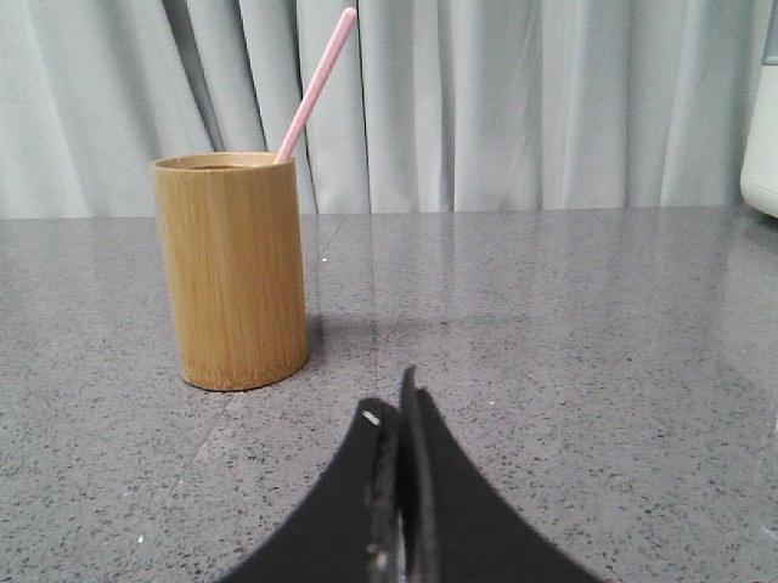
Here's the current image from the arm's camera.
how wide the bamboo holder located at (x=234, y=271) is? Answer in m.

I'd put it at 0.075m.

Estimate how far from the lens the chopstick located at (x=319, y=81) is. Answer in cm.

33.6cm.

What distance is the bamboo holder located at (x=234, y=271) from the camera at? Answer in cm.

33.1cm from the camera.

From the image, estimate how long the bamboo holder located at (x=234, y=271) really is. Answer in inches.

Maybe 5.9in.

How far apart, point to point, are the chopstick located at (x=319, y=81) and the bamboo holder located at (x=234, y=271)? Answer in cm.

It's about 11.6cm.

